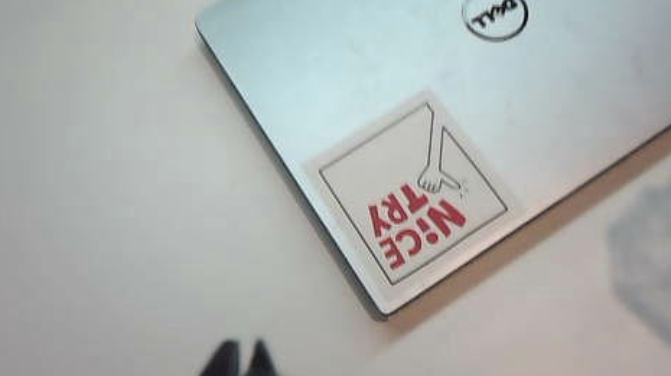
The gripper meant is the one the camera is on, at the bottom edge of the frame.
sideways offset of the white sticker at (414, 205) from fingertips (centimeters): 6.7 to the right
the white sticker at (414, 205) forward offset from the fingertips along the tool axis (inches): 9.0
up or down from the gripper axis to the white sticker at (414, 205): down
